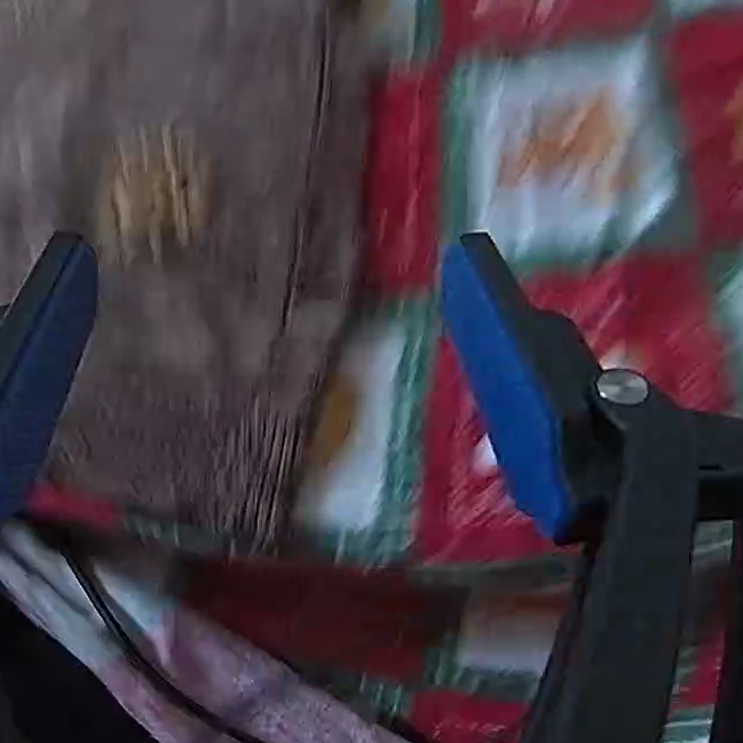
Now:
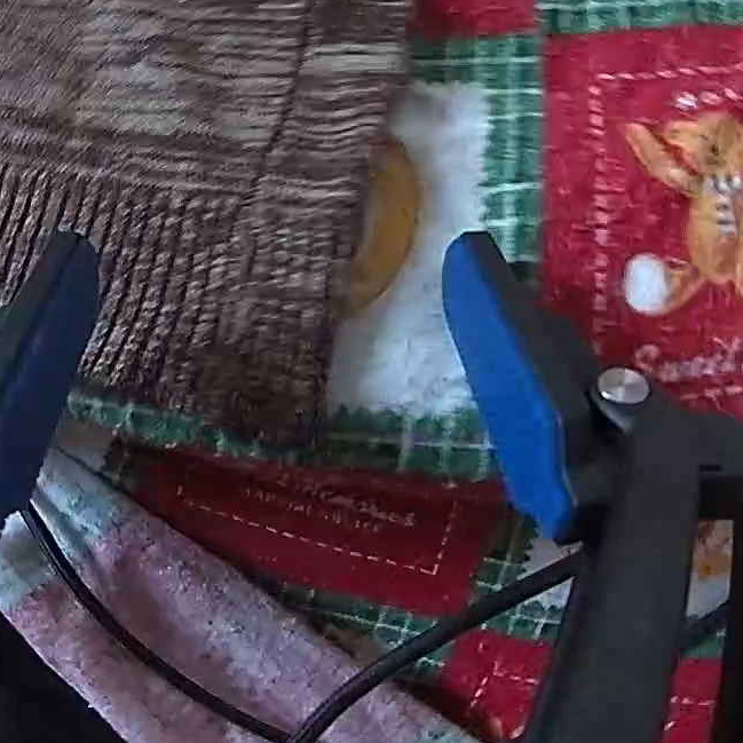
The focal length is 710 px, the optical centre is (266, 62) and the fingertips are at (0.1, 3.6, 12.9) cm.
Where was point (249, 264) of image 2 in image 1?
[248, 440]
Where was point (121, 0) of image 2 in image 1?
[167, 275]
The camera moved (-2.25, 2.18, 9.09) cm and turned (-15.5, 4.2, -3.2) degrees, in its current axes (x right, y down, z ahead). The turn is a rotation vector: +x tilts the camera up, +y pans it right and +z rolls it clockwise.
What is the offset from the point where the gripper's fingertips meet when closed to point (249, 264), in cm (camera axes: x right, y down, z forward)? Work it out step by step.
Same point in image 1: (248, 440)
Lens distortion: noticeable, but triangulation still works here
Corrected for the turn = (248, 440) rotated by (15.5, -4.2, 3.2) degrees = (186, 218)
Shift in x = 186 - 249 = -63 px
Pixels from centre = 186 - 266 = -80 px
Depth = (focal length * move right - pixels from centre * move ahead) / shift = (710 * (-2.25) - (-80) * 9.09) / (-63) = (-1597.5 - (-727.2)) / (-63) = -870.3 / (-63) = 13.8 cm
Right of the camera = (x - centre x) * depth / focal length = (249 - 266) * 13.8 / 710 = -0.3 cm
Down from the camera = (y - centre y) * depth / focal length = (264 - 62) * 13.8 / 710 = 3.9 cm
Offset = (right, down, depth) - fingertips = (-0.3, 3.9, 13.8) - (0.1, 3.6, 12.9) = (-0.4, 0.3, 0.9) cm
If I closed now, would that point be between the fingertips? maybe
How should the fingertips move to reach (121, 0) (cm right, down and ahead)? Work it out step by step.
Same point in image 1: (167, 275)
Lens distortion: too large to triangulate
Depth: about 17.6 cm
Right of the camera = (x - centre x) * depth / focal length = (121 - 266) * 17.6 / 710 = -3.6 cm
Down from the camera = (y - centre y) * depth / focal length = (0 - 62) * 17.6 / 710 = -1.5 cm
Offset = (right, down, depth) - fingertips = (-3.6, -1.5, 17.6) - (0.1, 3.6, 12.9) = (-3.7, -5.1, 4.7) cm
If I closed now, would that point be between the fingertips? no
